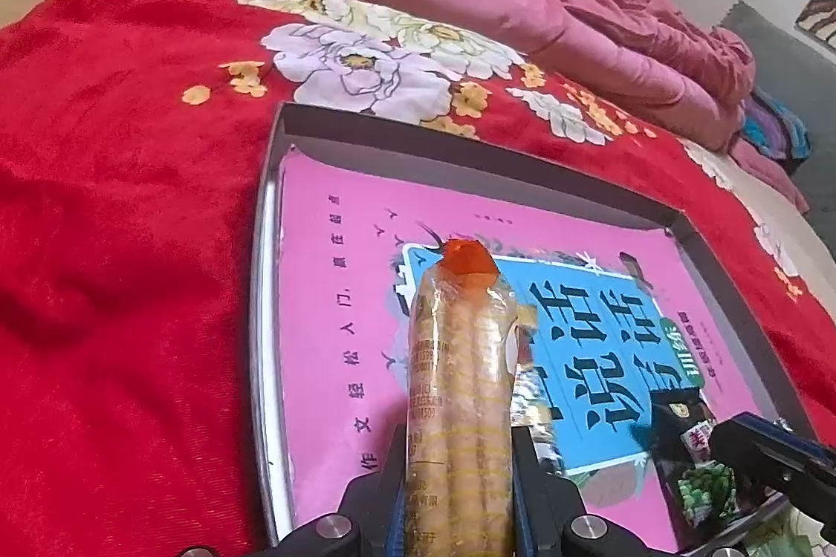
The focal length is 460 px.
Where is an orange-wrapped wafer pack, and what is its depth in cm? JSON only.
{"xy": [465, 310], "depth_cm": 11.3}
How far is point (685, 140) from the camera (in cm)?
83.2
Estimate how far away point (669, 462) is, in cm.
18.7
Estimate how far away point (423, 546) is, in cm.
8.8
